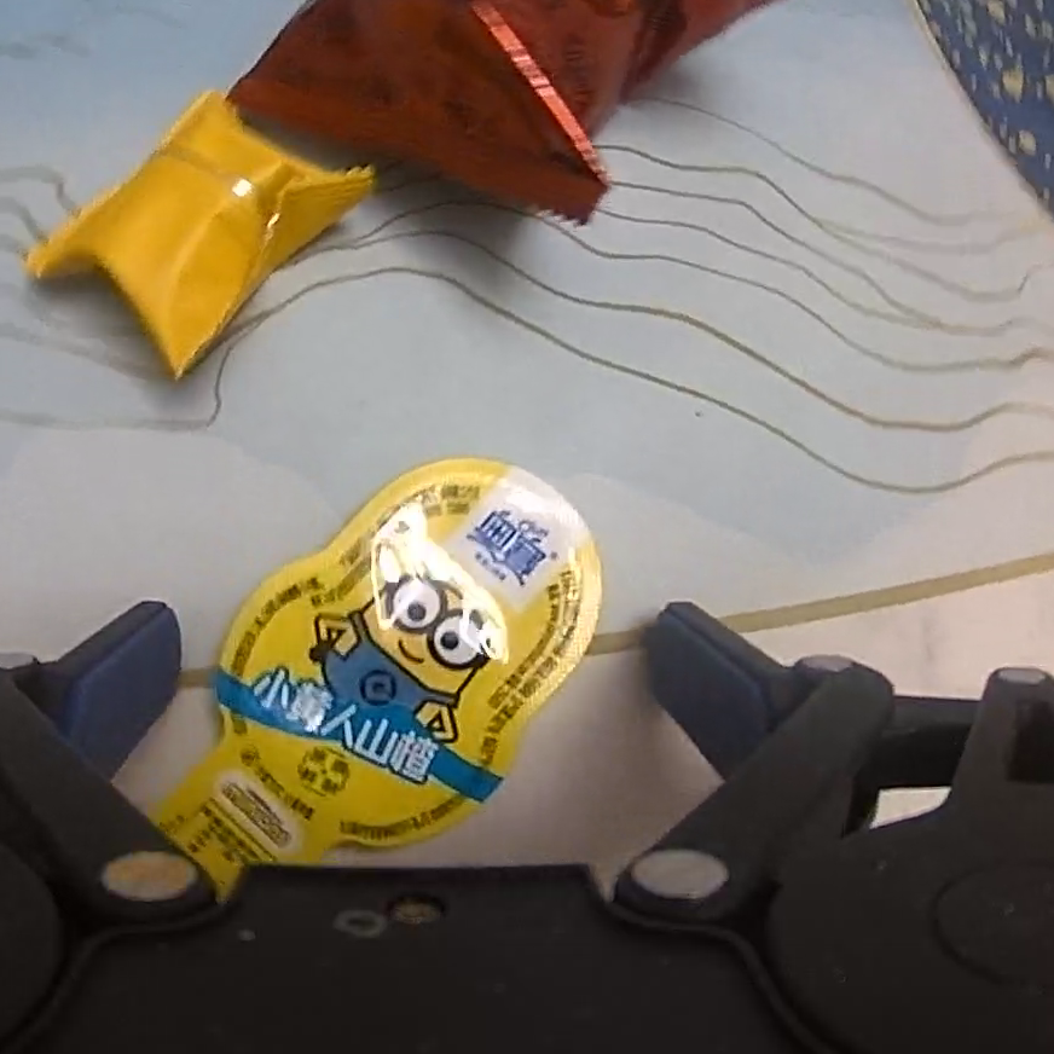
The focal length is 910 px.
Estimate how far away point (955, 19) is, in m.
0.202
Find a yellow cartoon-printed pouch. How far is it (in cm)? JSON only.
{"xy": [380, 678], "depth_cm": 15.1}
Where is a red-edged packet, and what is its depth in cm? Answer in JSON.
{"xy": [474, 50], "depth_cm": 14.1}
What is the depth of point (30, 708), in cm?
8.0
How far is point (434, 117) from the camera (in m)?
0.154
